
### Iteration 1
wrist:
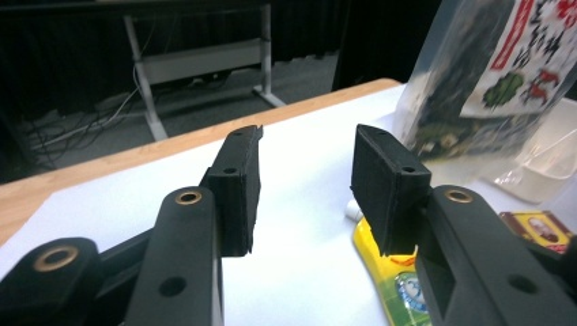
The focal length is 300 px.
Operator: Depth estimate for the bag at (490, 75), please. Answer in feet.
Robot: It's 0.7 feet away.

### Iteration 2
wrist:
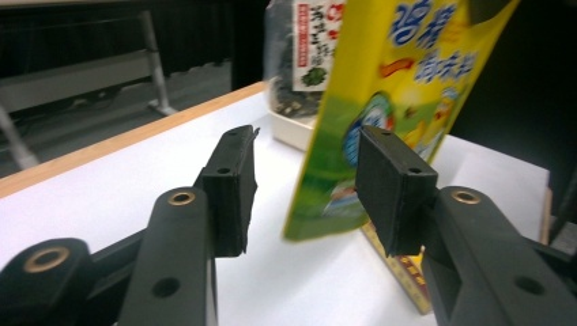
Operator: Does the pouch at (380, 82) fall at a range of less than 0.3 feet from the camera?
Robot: No
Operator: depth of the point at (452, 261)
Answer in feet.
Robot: About 0.2 feet.
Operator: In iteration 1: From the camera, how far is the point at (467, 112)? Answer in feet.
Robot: It's 0.7 feet away.
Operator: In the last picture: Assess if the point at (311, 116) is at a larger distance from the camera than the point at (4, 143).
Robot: No
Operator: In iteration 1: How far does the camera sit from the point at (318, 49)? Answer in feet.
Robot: Close to 8.8 feet.
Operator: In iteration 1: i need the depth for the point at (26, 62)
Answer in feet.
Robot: 5.2 feet or so.
